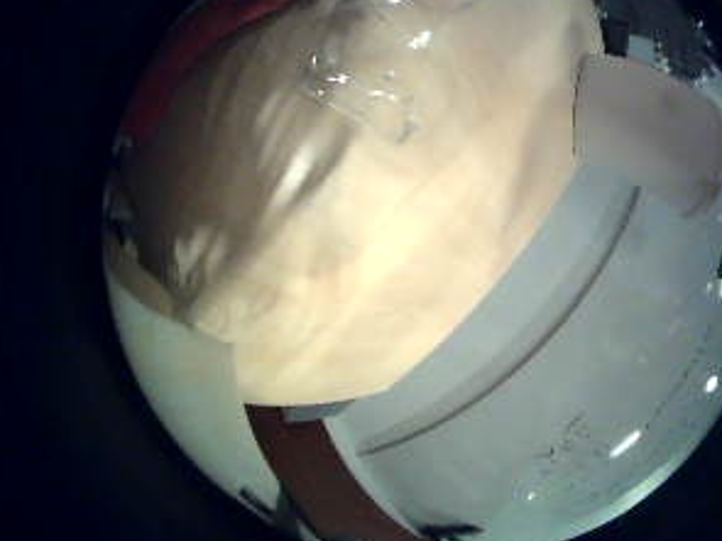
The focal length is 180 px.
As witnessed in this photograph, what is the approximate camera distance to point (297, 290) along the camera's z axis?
0.385ft

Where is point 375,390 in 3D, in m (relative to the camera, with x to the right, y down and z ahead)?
(0.011, 0.237, 0.347)

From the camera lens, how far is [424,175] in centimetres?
8.7

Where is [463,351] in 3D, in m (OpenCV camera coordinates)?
(0.375, 0.344, 0.642)

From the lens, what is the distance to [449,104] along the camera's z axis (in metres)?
0.060

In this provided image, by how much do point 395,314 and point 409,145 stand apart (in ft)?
0.467

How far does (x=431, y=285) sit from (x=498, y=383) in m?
0.685

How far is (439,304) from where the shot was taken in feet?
0.642

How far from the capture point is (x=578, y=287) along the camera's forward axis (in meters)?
0.321

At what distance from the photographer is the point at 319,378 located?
216 mm

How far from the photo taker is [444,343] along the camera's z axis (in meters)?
0.715

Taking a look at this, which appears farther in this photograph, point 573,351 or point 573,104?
point 573,351

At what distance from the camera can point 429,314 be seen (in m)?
0.202

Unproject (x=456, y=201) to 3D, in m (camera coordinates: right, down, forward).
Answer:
(0.062, -0.046, 0.105)

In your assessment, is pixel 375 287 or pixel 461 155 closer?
pixel 461 155

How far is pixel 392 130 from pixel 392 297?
121mm

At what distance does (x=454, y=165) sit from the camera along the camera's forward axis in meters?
0.086

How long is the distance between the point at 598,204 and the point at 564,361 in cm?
58.6

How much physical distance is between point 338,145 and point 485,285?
249 millimetres

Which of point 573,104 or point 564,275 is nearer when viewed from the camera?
point 573,104

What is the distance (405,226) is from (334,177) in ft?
0.170
